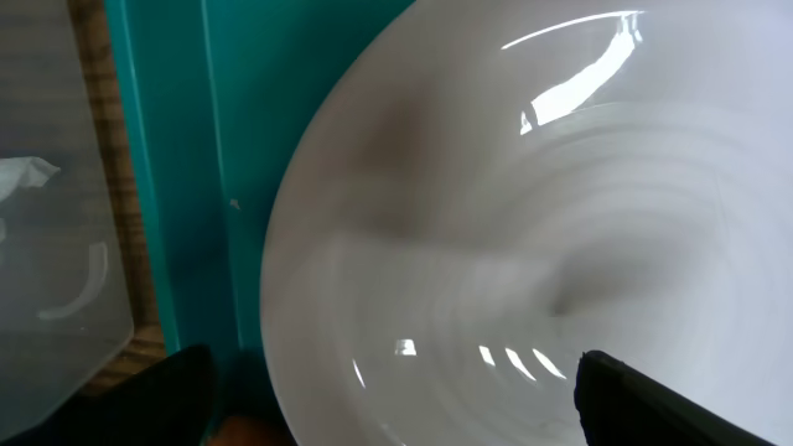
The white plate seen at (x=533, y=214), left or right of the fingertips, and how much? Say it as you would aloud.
four centimetres right

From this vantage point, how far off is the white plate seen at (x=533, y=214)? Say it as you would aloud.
ten centimetres

